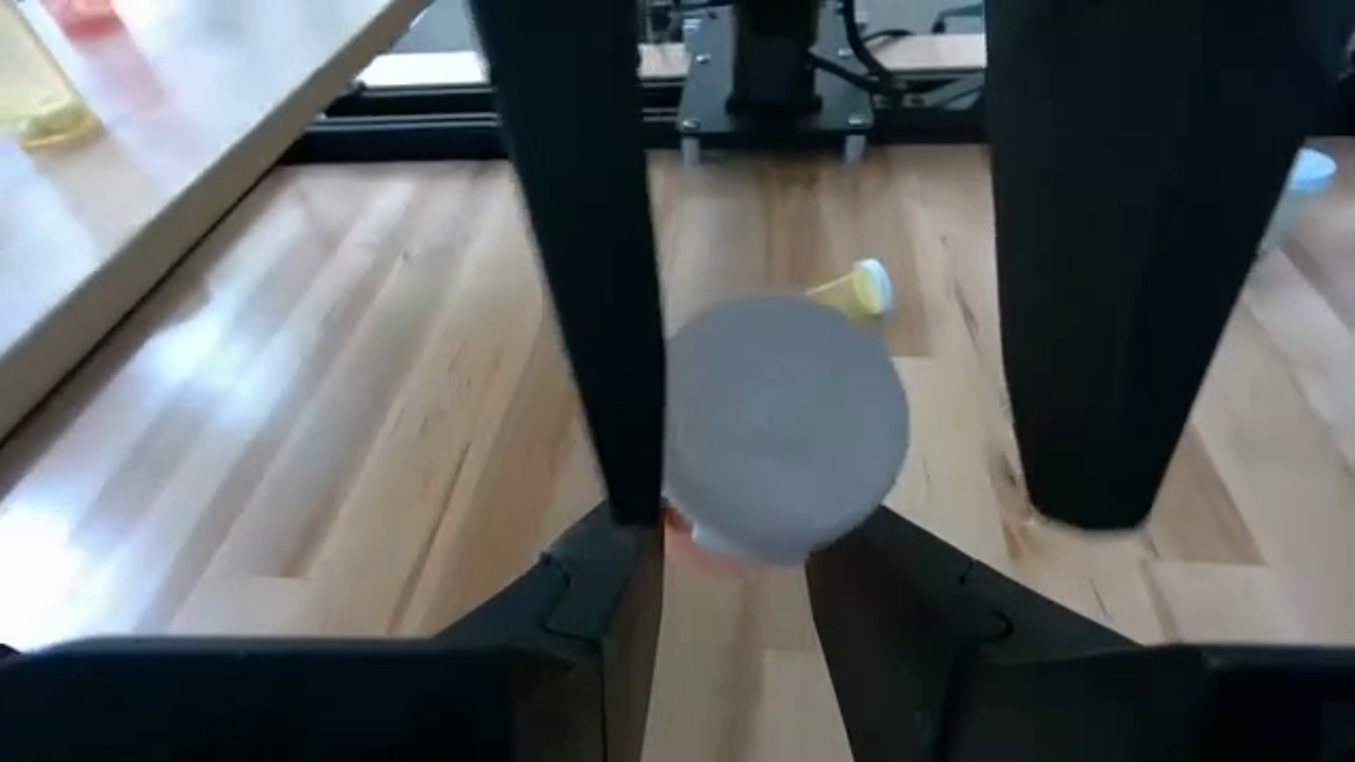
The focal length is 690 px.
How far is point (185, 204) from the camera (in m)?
0.182
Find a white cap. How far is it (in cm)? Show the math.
Pixel: (788, 405)
Opposite edges: (781, 561), (792, 297)
Size in pixels = sqrt((792 - 781)^2 + (561 - 297)^2) = 264 px
Actual size: about 2.9 cm
Distance from the camera = focal length * actual size / size in pixels = 690 * 2.9 / 264 = 7.6 cm
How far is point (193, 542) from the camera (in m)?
0.275
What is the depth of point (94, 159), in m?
0.200
